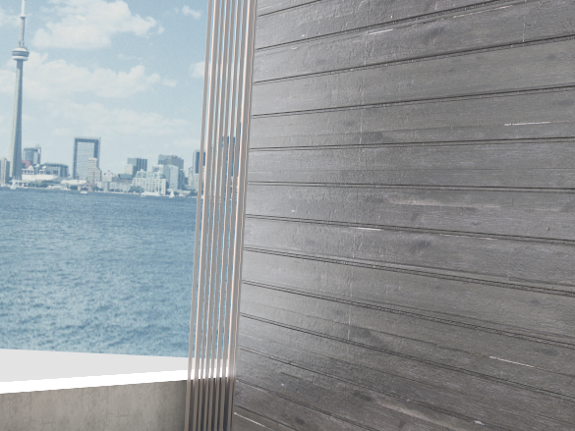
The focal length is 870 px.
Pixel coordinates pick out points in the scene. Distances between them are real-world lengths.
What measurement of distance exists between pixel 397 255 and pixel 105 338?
100ft

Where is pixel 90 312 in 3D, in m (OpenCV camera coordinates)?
(-7.31, 3.62, 32.01)

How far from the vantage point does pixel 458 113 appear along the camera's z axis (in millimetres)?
2477

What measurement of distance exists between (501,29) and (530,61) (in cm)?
14

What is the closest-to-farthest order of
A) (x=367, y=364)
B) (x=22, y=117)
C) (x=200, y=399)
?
(x=367, y=364)
(x=200, y=399)
(x=22, y=117)

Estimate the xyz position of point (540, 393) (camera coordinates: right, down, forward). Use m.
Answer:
(0.63, 0.45, 2.22)

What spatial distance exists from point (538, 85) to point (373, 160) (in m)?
0.63

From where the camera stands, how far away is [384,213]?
8.87 ft

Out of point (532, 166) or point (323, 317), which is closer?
point (532, 166)

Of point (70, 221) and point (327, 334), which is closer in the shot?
point (327, 334)

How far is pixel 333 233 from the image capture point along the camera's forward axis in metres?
2.90

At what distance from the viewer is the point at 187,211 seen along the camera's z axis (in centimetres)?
3231

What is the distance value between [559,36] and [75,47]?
103 feet

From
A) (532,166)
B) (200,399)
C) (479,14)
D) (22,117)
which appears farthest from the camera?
(22,117)

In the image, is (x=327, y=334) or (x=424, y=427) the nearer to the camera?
(x=424, y=427)

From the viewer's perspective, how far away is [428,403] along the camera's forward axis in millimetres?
2527

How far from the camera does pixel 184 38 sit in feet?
106

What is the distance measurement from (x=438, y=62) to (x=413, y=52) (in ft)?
0.38

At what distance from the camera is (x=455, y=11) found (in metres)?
2.51

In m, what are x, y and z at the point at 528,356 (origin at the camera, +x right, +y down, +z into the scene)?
(0.61, 0.36, 2.25)

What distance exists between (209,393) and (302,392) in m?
0.92

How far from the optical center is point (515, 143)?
7.59 ft

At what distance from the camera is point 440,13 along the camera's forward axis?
2555 mm
